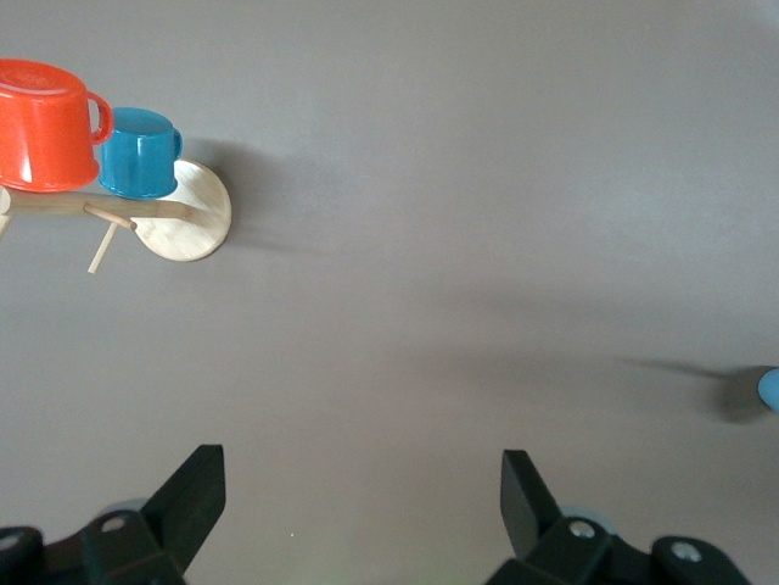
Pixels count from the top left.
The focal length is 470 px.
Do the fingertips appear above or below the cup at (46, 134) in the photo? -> In the photo, the fingertips are below the cup at (46, 134).
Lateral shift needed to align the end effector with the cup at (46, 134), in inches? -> 9.3 in to the left, approximately.
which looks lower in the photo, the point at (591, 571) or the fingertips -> The point at (591, 571) is lower in the photo.
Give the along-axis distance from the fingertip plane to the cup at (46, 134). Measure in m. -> About 0.181 m.
